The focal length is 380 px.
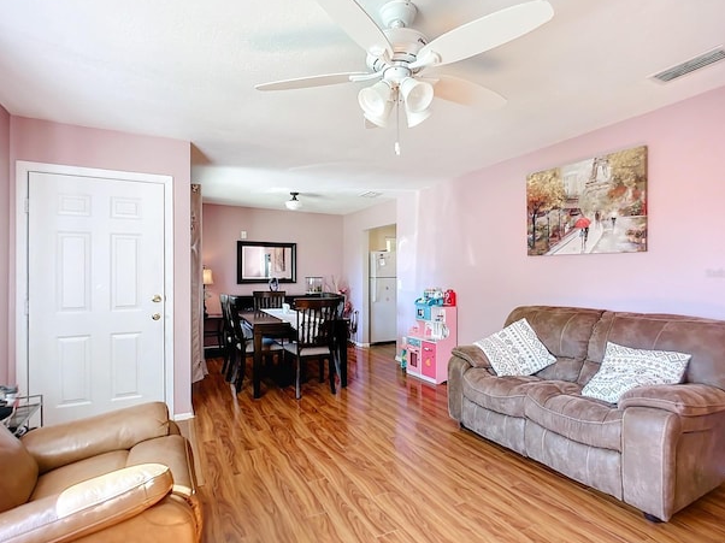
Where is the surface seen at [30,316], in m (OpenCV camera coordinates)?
(-2.44, 0.33, 2.79)

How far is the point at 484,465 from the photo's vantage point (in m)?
2.47

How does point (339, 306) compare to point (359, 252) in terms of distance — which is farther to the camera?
point (359, 252)

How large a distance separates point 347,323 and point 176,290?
1780mm

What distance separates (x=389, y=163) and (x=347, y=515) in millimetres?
3147

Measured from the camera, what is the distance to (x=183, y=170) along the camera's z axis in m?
3.25

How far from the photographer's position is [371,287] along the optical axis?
6626 millimetres

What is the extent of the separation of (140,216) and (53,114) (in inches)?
34.1

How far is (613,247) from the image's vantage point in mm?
2849

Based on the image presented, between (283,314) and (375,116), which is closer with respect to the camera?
(375,116)

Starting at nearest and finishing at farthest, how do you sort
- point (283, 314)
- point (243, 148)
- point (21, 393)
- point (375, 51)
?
1. point (375, 51)
2. point (21, 393)
3. point (243, 148)
4. point (283, 314)

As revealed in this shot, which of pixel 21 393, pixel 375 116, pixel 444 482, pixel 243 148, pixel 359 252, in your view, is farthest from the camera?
pixel 359 252

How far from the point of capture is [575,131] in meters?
3.03

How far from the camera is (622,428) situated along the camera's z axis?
1.92m

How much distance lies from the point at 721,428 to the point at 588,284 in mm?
1272

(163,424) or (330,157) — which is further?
(330,157)

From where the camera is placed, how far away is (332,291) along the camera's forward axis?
716 cm

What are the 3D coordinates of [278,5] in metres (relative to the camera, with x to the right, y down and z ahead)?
(-0.35, -1.12, 1.59)

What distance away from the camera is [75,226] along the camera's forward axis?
293cm

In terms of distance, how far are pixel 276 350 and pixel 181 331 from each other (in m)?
1.21

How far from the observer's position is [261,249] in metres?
6.57

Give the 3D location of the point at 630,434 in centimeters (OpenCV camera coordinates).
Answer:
(136, 82, 188)

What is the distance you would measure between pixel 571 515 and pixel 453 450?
0.85 m
